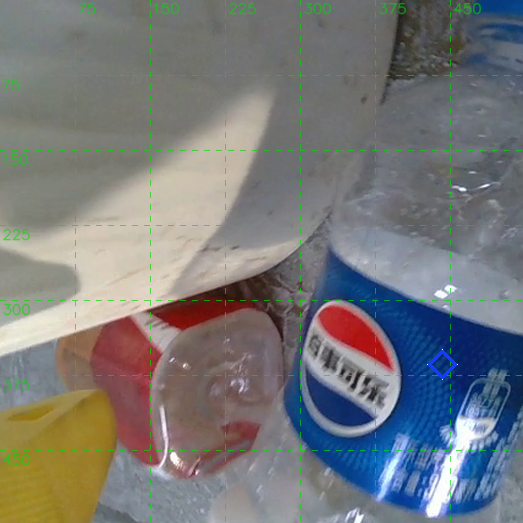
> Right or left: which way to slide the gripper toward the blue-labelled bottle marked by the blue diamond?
Right.
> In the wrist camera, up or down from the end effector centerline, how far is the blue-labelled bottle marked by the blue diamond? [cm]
Up 1.3 centimeters.
